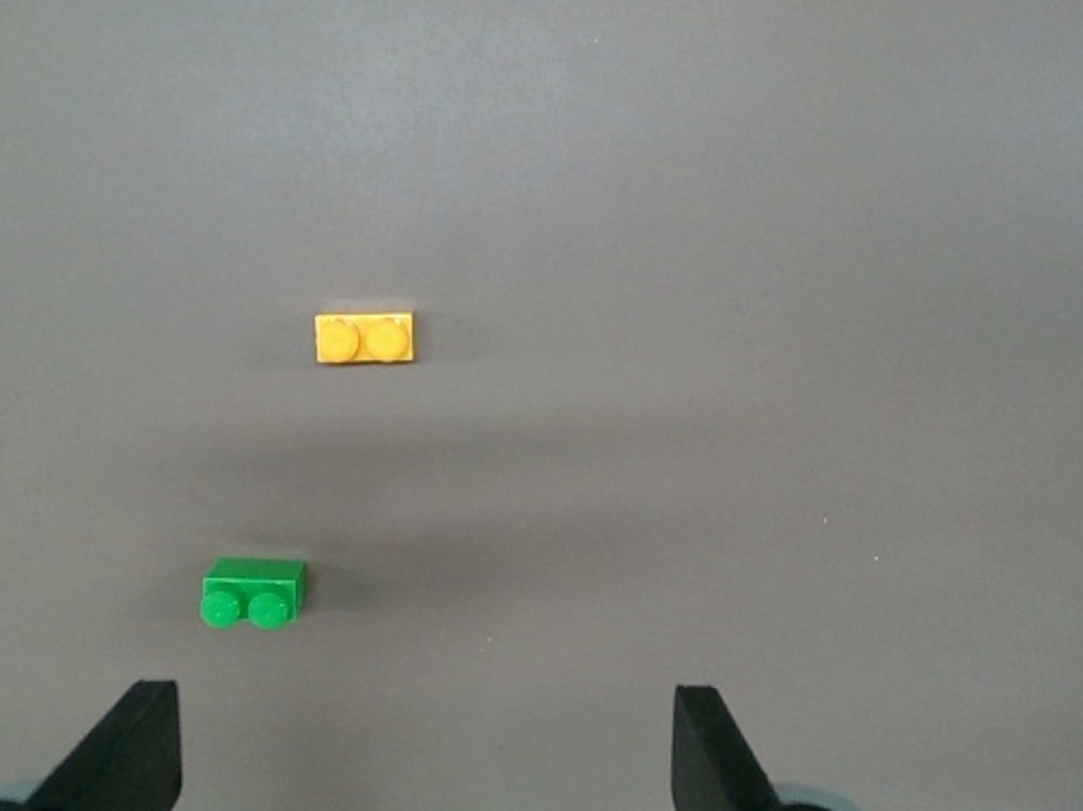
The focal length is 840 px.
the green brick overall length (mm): 66
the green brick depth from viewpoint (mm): 571
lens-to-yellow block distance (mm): 537
